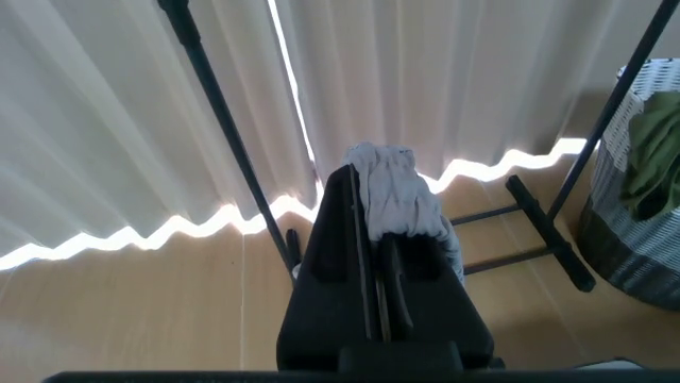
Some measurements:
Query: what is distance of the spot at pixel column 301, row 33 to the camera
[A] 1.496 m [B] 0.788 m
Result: [B] 0.788 m
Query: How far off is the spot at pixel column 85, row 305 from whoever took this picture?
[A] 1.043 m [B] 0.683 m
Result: [A] 1.043 m
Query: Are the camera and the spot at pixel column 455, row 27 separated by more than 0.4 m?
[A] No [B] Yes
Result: [B] Yes
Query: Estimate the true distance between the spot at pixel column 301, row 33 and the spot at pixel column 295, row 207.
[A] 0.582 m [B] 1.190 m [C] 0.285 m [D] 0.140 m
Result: [A] 0.582 m
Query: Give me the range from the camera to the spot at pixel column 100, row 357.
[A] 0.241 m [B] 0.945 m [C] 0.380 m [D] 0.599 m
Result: [B] 0.945 m
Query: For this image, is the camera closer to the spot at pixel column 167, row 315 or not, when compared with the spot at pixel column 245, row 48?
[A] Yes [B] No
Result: [B] No
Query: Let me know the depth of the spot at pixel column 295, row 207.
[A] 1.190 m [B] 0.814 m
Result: [A] 1.190 m
